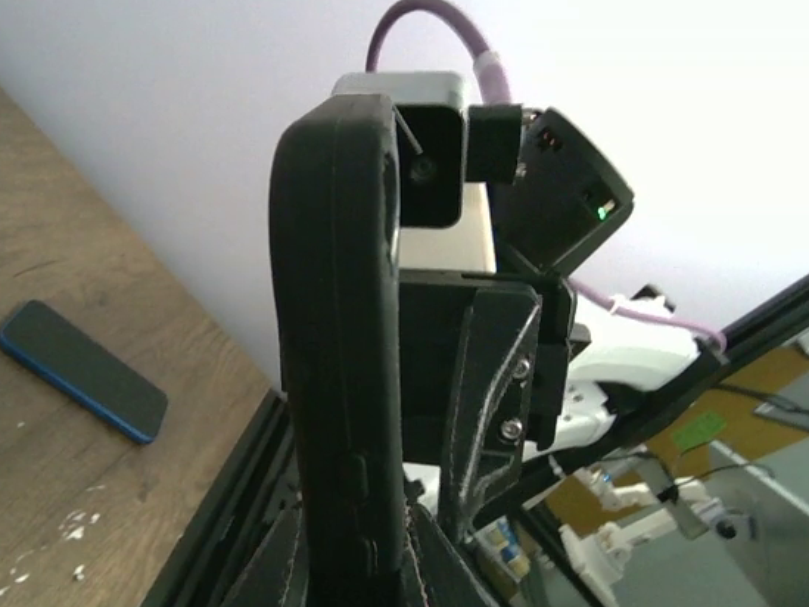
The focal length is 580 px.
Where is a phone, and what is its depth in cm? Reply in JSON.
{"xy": [37, 336], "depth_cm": 45.4}
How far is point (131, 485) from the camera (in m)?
0.45
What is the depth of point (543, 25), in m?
0.64
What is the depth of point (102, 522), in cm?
40.2
